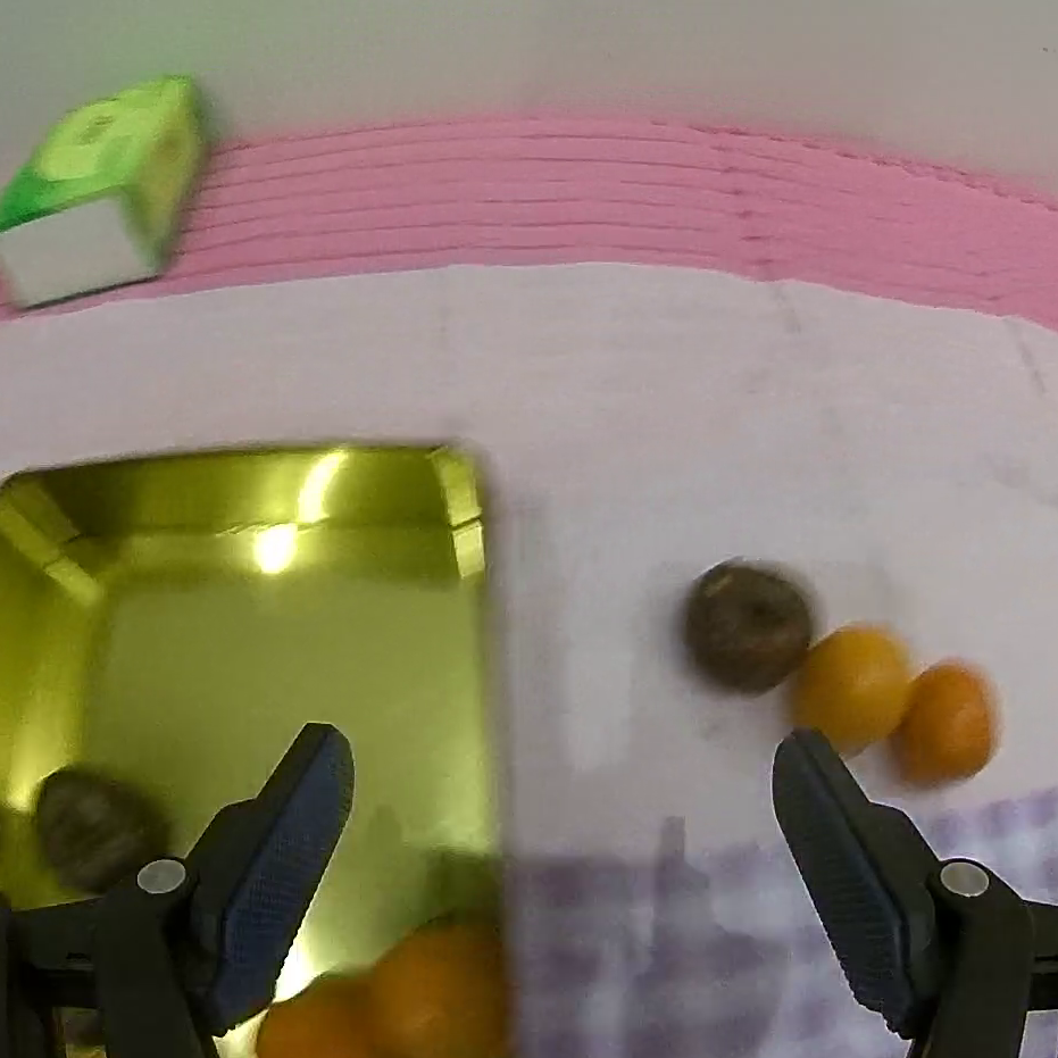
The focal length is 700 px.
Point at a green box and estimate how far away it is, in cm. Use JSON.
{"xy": [86, 217], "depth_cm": 24.5}
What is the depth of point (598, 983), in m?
0.170
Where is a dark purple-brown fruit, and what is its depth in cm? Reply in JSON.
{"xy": [749, 623], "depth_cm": 20.1}
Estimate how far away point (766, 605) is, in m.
0.202
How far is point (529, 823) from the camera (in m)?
0.191
